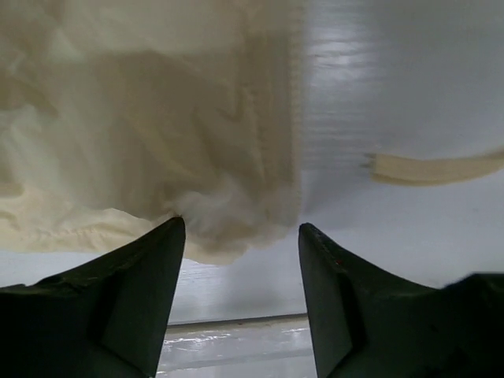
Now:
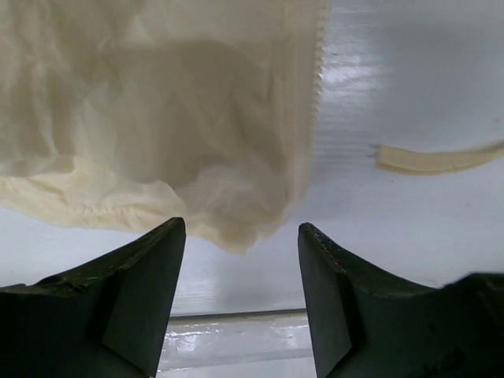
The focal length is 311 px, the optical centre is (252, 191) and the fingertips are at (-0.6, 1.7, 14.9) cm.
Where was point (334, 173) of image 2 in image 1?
[325, 186]
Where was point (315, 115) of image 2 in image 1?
[296, 128]
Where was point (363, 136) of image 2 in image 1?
[355, 145]
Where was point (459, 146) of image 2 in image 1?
[468, 154]
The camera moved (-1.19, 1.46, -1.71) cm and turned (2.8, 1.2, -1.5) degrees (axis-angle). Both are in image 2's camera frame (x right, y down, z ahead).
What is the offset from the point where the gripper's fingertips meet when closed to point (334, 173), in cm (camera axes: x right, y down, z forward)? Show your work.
In image 1: (325, 186)
Lens distortion: small
Without the rotation = (325, 186) rotated by (-2.8, -1.2, 1.5) degrees = (318, 203)
Shift in y = 203 - 173 = 30 px
Pixels from centre = 203 - 191 = 12 px
Depth = (focal length · move down - pixels from centre · move ahead) / shift = (311 · 1.46 - 12 · (-1.71)) / 30 = (454.06 - (-20.52)) / 30 = 474.58 / 30 = 15.8 cm
Right of the camera = (x - centre x) · depth / focal length = (334 - 252) · 15.8 / 311 = 4.2 cm
Down from the camera = (y - centre y) · depth / focal length = (173 - 191) · 15.8 / 311 = -0.9 cm
From the fingertips = (right, down, depth) - fingertips = (4.2, -0.9, 15.8) - (-0.6, 1.7, 14.9) = (4.8, -2.6, 0.9) cm
Would the fingertips close on that exact spot? no
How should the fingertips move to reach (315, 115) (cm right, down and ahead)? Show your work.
In image 1: (296, 128)
Lens distortion: small
Without the rotation = (296, 128) rotated by (-2.8, -1.2, 1.5) degrees = (290, 145)
Shift in y = 145 - 115 = 30 px
Pixels from centre = 145 - 191 = -46 px
Depth = (focal length · move down - pixels from centre · move ahead) / shift = (311 · 1.46 - (-46) · (-1.71)) / 30 = (454.06 - 78.66) / 30 = 375.4 / 30 = 12.5 cm
Right of the camera = (x - centre x) · depth / focal length = (315 - 252) · 12.5 / 311 = 2.5 cm
Down from the camera = (y - centre y) · depth / focal length = (115 - 191) · 12.5 / 311 = -3.1 cm
From the fingertips = (right, down, depth) - fingertips = (2.5, -3.1, 12.5) - (-0.6, 1.7, 14.9) = (3.1, -4.8, -2.4) cm
Would the fingertips close on that exact spot? no
